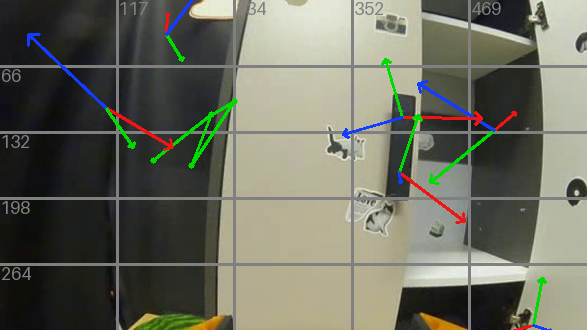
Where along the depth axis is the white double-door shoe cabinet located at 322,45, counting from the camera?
Roughly 16.8 inches
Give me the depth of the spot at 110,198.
Roughly 33.7 inches
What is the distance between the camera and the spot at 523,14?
Roughly 18.8 inches
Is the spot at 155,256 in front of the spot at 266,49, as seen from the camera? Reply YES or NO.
NO
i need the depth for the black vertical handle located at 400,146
Roughly 15.4 inches
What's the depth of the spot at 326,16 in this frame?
Roughly 16.9 inches
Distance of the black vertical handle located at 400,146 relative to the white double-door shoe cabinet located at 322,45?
Roughly 7.1 inches
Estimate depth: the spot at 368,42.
Roughly 16.9 inches
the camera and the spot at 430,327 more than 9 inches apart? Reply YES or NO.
NO
